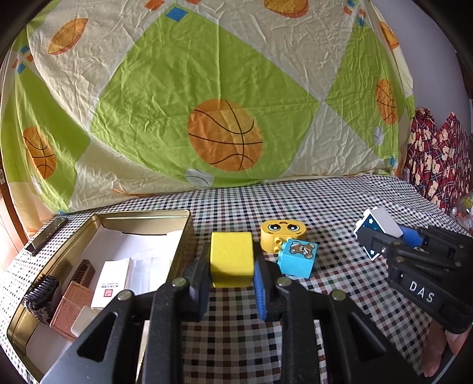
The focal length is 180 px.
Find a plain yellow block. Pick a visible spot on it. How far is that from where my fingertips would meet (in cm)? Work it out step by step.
Where the fingertips would meet: at (231, 248), depth ≈ 13.1 cm
Plain yellow block: at (232, 257), depth ≈ 9.7 cm
Ahead = object depth − fingertip depth = 9.7 − 13.1 = -3.4 cm
Right of the fingertips ≈ 0.1 cm
Down from the fingertips ≈ -0.4 cm
Total distance = √(ahead² + right² + down²) = √((-3.4)² + 0.1² + (-0.4)²) = 3.4 cm
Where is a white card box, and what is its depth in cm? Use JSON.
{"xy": [111, 281], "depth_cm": 15.4}
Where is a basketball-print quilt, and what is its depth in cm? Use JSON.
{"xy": [224, 136], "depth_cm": 35.2}
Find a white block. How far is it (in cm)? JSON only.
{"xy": [384, 223], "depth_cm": 11.9}
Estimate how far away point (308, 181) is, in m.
0.441
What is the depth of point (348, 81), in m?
0.324
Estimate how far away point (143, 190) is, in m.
0.404
